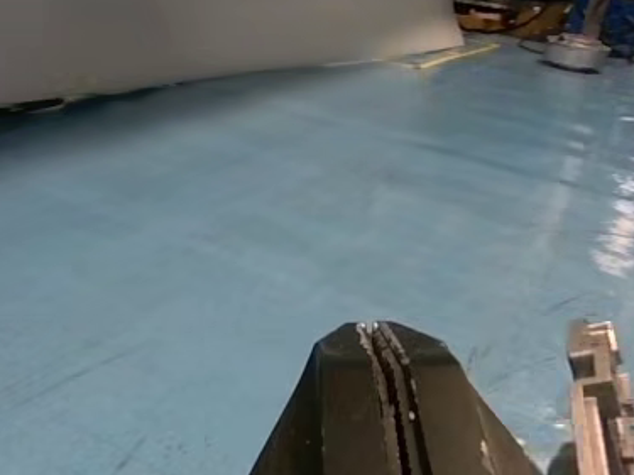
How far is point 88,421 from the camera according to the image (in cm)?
21.8

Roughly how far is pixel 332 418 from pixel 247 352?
7.77 inches

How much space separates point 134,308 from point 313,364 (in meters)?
0.22

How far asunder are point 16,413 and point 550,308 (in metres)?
0.24

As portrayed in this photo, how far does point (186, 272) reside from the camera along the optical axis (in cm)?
32.2

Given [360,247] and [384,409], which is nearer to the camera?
[384,409]

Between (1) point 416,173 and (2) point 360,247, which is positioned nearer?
(2) point 360,247

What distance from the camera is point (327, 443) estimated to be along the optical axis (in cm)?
6.8

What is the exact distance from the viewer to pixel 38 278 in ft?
0.99

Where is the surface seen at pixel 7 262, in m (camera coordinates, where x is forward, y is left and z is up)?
(0.313, 0.147, -0.012)

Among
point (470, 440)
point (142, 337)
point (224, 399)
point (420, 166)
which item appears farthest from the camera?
point (420, 166)

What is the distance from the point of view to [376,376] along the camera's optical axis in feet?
0.26

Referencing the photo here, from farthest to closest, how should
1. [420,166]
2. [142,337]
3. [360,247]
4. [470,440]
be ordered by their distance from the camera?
[420,166]
[360,247]
[142,337]
[470,440]

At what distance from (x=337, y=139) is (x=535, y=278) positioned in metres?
0.25

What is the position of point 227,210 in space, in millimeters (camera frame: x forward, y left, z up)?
(398, 53, 15)

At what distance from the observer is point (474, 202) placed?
1.477 feet

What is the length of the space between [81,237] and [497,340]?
214 mm

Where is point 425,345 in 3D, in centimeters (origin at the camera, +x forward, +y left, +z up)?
(8.6, -1.4, -1.4)

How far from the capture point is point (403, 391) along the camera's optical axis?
77mm

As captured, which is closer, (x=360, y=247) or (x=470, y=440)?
(x=470, y=440)

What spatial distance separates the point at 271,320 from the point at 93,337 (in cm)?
7.4

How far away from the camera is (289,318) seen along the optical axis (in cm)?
29.2

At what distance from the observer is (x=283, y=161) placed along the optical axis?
49.1 centimetres
